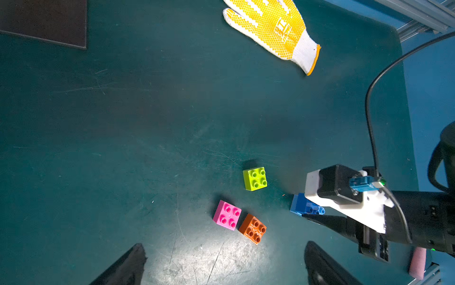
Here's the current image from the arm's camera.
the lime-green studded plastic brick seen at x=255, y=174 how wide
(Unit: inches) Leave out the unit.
1.4
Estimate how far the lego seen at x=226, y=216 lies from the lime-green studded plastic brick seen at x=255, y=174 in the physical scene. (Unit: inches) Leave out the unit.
2.9
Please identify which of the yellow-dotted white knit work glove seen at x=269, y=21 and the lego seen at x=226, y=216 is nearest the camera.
lego
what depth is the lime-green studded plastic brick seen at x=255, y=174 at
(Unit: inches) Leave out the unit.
10.1
